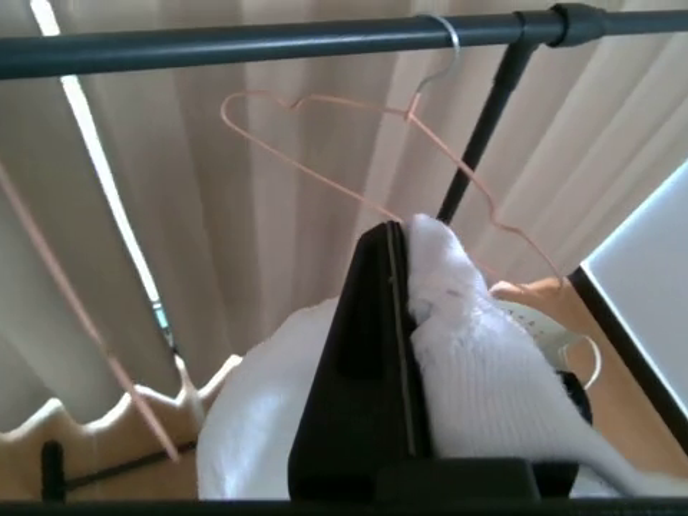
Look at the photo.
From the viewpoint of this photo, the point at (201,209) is 33.7 in away.
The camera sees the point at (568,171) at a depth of 44.7 in.
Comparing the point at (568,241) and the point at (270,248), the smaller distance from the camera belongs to the point at (270,248).
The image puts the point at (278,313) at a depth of 48.1 in.
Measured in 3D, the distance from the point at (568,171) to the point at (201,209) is 34.2 in.
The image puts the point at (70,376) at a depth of 43.0 in.
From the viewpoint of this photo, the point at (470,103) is 33.1 in away.
